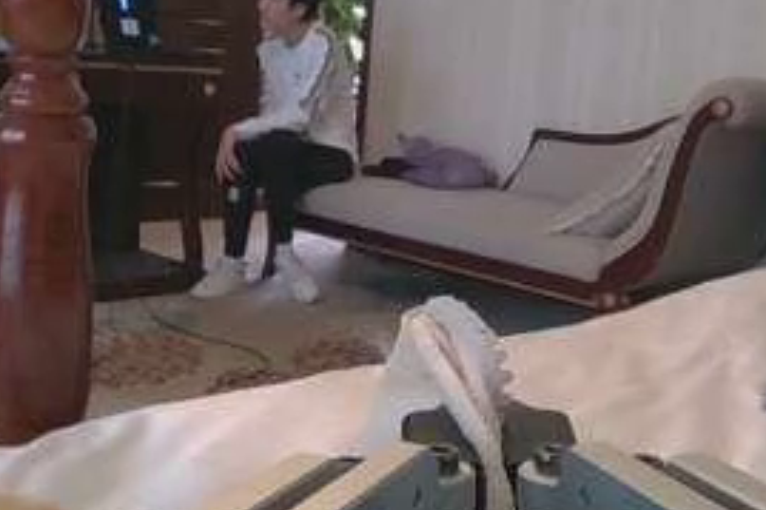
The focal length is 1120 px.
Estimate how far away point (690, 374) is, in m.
1.11
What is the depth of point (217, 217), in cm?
426.9
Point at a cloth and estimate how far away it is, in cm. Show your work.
Position in the image: (306, 81)
Edges: (297, 133), (317, 24)
Size in the image = √((317 − 297)² + (133 − 24)²) = 111 px
True size ≈ 40.2 cm
Distance = focal length × true size ÷ size in the image = 1120 × 40.2 ÷ 111 = 405.6 cm
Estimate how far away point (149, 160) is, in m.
3.96
